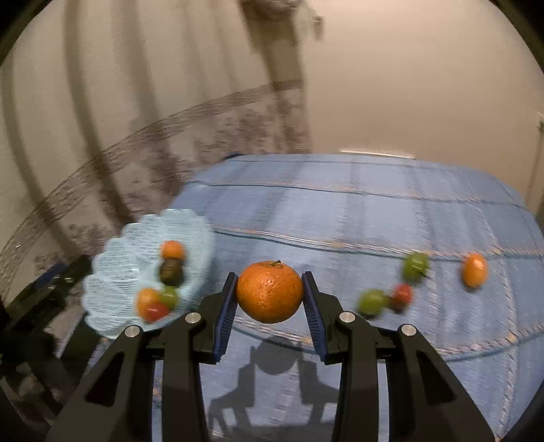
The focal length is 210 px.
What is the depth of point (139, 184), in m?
0.361
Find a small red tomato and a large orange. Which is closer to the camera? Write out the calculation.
Small red tomato: at (403, 293), depth: about 16.5 cm
Large orange: at (269, 287), depth: about 9.8 cm
Compare the depths: 9.8 < 16.5
Answer: large orange
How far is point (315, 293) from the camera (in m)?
0.095
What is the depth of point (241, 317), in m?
0.209
